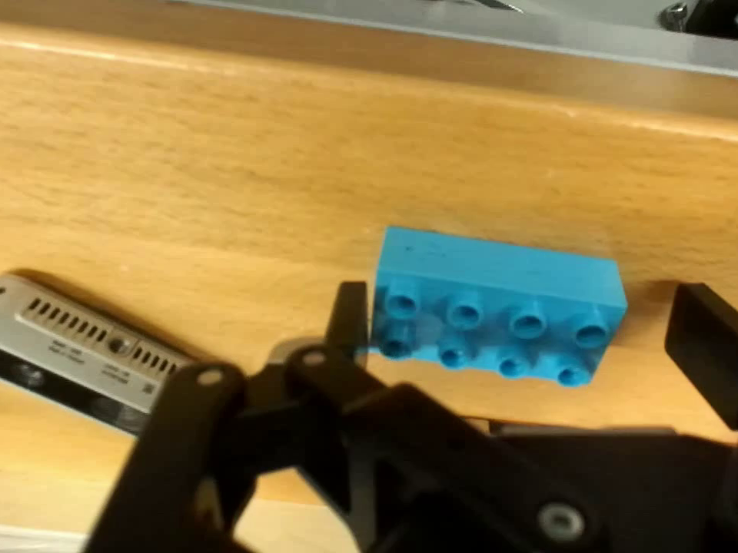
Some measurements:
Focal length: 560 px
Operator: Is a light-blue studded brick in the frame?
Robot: yep
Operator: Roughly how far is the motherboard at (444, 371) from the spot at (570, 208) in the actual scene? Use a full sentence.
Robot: I don't see the motherboard anywhere in the frame.
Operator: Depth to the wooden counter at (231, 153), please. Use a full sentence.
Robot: The camera depth at the wooden counter at (231, 153) is 15.0 centimeters.
